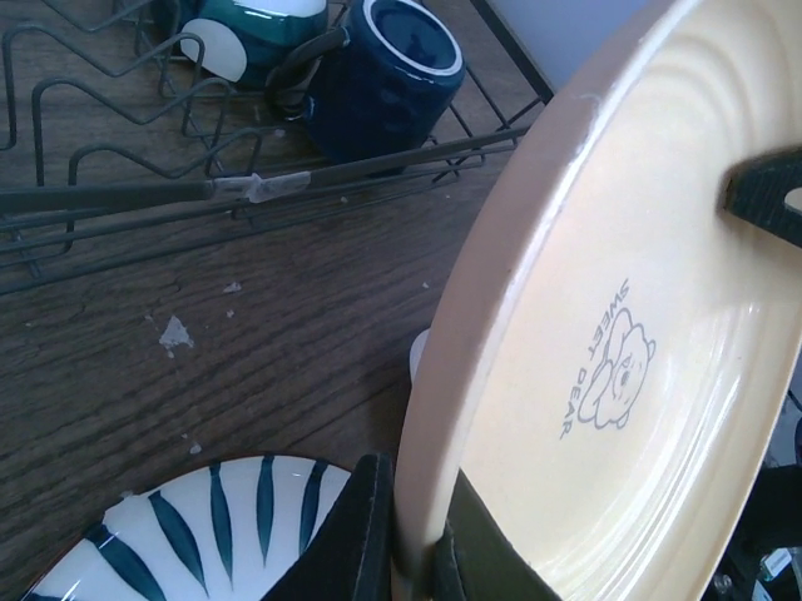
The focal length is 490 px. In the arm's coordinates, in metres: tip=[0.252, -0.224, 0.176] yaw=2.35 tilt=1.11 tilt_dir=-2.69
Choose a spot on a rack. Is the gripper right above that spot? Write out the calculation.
Rack: pixel (113, 113)
Spot straight below the gripper: (208, 559)
Gap right in the picture ≈ -0.101 m
Gap up in the picture ≈ 0.228 m
Picture right, in the arm's axes = (cos(yaw), sin(yaw)) = (cos(2.35), sin(2.35)) = (-0.703, 0.711)
Picture up, in the arm's axes = (-sin(yaw), cos(yaw)) = (-0.711, -0.703)
Move = gap right × picture right + gap up × picture up = -0.101 × (-0.703, 0.711) + 0.228 × (-0.711, -0.703) = (-0.091, -0.232) m
Target = tip + move = (0.252, -0.224) + (-0.091, -0.232) = (0.161, -0.456) m
Distance to move = √((-0.091)² + (-0.232)²) = 0.249 m
Lined up (within 0.02 m)? 0.249 ≥ 0.02, so no
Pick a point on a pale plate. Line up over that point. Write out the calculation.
Pale plate: pixel (216, 535)
Spot straight below the gripper: (208, 559)
Gap right in the picture ≈ 0.001 m
Gap up in the picture ≈ 0.010 m
Picture right, in the arm's axes = (cos(yaw), sin(yaw)) = (cos(2.35), sin(2.35)) = (-0.703, 0.711)
Picture up, in the arm's axes = (-sin(yaw), cos(yaw)) = (-0.711, -0.703)
Move = gap right × picture right + gap up × picture up = 0.001 × (-0.703, 0.711) + 0.010 × (-0.711, -0.703) = (-0.008, -0.006) m
Target = tip + move = (0.252, -0.224) + (-0.008, -0.006) = (0.244, -0.230) m
Distance to move = √((-0.008)² + (-0.006)²) = 0.010 m
Lined up before the move (within 0.02 m)? 0.010 < 0.02, so yes
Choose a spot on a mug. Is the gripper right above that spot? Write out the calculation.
Mug: pixel (389, 75)
Spot straight below the gripper: (208, 559)
Gap right in the picture ≈ 0.029 m
Gap up in the picture ≈ 0.244 m
Picture right, in the arm's axes = (cos(yaw), sin(yaw)) = (cos(2.35), sin(2.35)) = (-0.703, 0.711)
Picture up, in the arm's axes = (-sin(yaw), cos(yaw)) = (-0.711, -0.703)
Move = gap right × picture right + gap up × picture up = 0.029 × (-0.703, 0.711) + 0.244 × (-0.711, -0.703) = (-0.194, -0.151) m
Target = tip + move = (0.252, -0.224) + (-0.194, -0.151) = (0.058, -0.375) m
Distance to move = √((-0.194)² + (-0.151)²) = 0.246 m
Lined up (within 0.02 m)? 0.246 ≥ 0.02, so no
